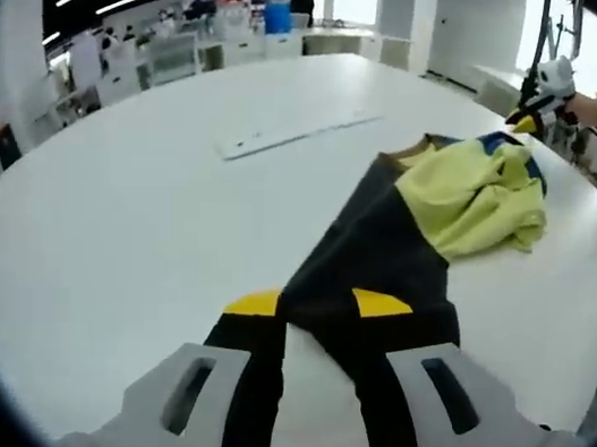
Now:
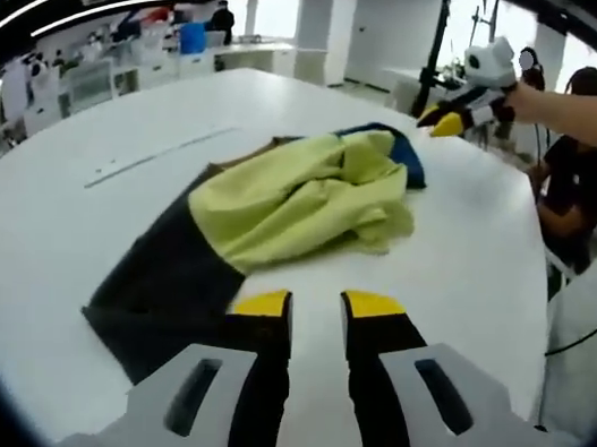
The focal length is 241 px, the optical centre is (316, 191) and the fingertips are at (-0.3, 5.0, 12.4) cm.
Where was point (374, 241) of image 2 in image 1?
[523, 242]
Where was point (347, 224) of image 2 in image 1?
[514, 226]
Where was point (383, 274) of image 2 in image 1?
[529, 270]
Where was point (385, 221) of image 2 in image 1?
[537, 226]
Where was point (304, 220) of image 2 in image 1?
[487, 219]
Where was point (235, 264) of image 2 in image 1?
[444, 254]
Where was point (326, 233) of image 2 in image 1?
[503, 232]
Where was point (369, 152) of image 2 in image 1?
[520, 164]
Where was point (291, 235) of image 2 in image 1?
[480, 232]
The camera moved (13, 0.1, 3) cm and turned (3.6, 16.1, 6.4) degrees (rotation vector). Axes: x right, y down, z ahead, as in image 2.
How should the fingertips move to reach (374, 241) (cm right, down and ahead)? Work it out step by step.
Match in image 1: (523, 242)
Lens distortion: too large to triangulate
Depth by eye ≈ 22.6 cm
Right of the camera ≈ 5.7 cm
Down from the camera ≈ 4.9 cm
Offset = (right, down, depth) - fingertips = (5.7, 4.9, 22.6) - (-0.3, 5.0, 12.4) = (6.0, -0.1, 10.2) cm
Between the fingers? no
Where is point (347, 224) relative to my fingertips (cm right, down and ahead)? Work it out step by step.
Match in image 1: (514, 226)
Lens distortion: too large to triangulate
Depth by eye ≈ 21.2 cm
Right of the camera = (x - centre x) * depth / focal length = (347 - 316) * 21.2 / 241 = 2.7 cm
Down from the camera = (y - centre y) * depth / focal length = (224 - 191) * 21.2 / 241 = 2.9 cm
Offset = (right, down, depth) - fingertips = (2.7, 2.9, 21.2) - (-0.3, 5.0, 12.4) = (3.0, -2.1, 8.8) cm
Between the fingers? no
